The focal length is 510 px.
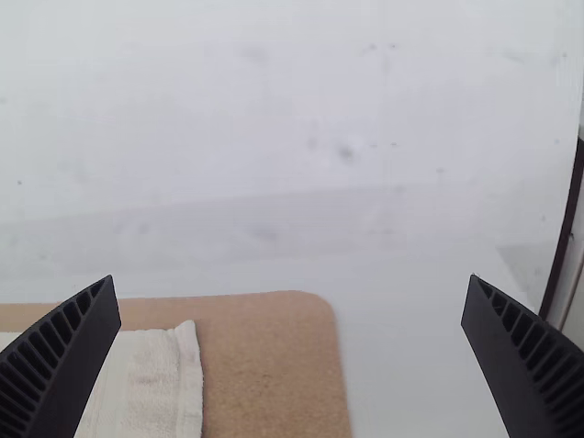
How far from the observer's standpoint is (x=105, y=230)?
787 mm

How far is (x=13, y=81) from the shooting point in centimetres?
63.2

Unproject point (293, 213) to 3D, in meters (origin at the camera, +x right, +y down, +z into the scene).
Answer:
(0.002, -0.008, 0.781)

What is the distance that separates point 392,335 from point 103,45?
533 millimetres

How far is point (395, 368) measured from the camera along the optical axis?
364mm

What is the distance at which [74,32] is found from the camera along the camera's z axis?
60.5 centimetres

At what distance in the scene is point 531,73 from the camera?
2.156ft

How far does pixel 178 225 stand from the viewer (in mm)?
787

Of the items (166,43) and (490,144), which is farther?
(490,144)

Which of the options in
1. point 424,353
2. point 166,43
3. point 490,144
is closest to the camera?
point 424,353

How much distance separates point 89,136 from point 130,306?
355 mm

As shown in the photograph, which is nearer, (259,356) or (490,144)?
(259,356)

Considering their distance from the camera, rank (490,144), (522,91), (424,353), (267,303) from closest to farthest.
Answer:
(424,353)
(267,303)
(522,91)
(490,144)

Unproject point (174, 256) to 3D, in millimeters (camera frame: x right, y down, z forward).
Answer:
(-196, 62, 822)

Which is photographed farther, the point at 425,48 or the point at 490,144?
the point at 490,144

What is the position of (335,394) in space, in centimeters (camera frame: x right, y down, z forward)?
(3.1, 12.6, 34.5)

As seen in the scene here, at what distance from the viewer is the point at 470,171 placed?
74.7 centimetres

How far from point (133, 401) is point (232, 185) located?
0.451 meters

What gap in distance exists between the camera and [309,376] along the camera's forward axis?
362 millimetres

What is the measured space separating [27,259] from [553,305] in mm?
1079

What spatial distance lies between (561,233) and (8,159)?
3.291 ft

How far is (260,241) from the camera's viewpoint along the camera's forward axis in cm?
80.8

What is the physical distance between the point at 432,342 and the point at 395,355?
1.33 inches
